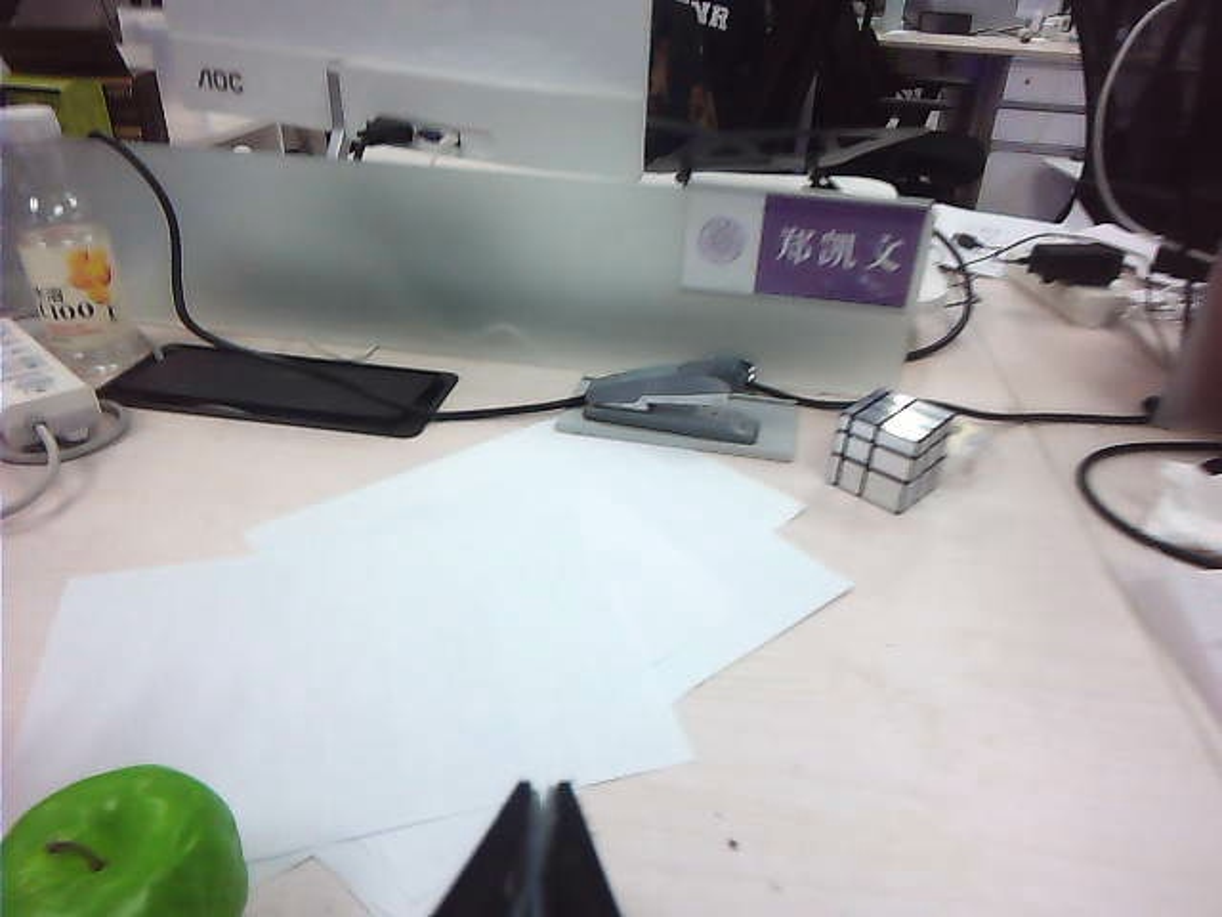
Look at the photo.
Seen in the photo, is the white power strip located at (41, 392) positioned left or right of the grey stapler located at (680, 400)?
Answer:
Left.
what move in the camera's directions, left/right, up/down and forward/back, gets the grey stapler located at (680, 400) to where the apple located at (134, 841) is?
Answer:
Left by 0.202 m; down by 0.167 m; back by 0.377 m.
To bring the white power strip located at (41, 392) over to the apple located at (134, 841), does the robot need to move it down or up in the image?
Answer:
Down.
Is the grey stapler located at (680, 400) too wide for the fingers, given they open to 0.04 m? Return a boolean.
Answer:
True
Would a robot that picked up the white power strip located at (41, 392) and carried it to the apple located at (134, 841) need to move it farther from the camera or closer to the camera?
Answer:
Closer.
